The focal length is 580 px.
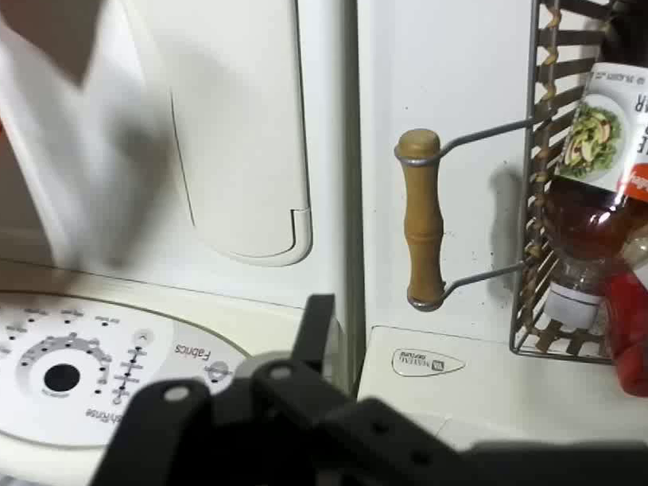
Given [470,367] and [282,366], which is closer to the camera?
[282,366]

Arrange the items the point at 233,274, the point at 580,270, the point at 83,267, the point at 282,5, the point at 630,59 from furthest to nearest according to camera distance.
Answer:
the point at 83,267 → the point at 233,274 → the point at 282,5 → the point at 580,270 → the point at 630,59

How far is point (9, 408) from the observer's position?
547 millimetres

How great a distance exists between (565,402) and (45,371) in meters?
0.466

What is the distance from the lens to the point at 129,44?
46.6 cm

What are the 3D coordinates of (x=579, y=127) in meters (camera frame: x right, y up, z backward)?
(0.140, 0.064, -0.308)

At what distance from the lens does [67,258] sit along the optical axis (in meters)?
0.633

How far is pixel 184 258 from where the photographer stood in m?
0.575

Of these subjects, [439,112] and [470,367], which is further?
[470,367]

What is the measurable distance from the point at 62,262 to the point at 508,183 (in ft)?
1.526

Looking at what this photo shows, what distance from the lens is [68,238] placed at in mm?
615

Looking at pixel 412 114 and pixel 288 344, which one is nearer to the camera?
pixel 412 114

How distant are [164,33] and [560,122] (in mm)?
293

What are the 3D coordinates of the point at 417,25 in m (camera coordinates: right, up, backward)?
(0.063, 0.147, -0.388)

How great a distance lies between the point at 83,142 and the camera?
1.768ft

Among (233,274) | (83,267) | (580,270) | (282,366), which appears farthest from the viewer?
(83,267)

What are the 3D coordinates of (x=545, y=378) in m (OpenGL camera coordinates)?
(0.191, -0.117, -0.486)

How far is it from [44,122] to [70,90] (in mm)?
50

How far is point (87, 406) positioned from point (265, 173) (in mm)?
260

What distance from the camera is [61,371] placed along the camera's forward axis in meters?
0.566

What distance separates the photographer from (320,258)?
51.9 centimetres

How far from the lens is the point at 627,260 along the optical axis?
0.322 metres

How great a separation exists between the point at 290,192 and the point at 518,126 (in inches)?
7.58
